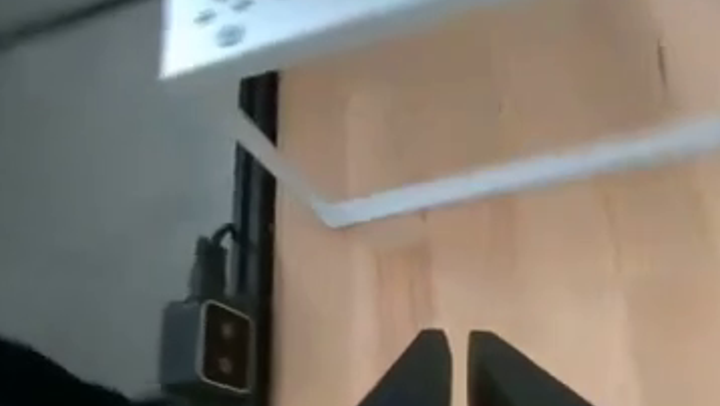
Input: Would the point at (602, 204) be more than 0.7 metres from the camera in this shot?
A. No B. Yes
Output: A
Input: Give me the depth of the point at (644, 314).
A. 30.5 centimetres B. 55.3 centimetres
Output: A
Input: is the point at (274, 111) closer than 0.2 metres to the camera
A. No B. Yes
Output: A
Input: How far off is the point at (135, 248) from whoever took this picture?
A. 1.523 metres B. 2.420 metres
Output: A
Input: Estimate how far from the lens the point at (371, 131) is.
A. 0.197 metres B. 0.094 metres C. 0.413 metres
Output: C
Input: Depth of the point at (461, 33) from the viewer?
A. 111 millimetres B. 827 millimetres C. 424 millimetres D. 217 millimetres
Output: C
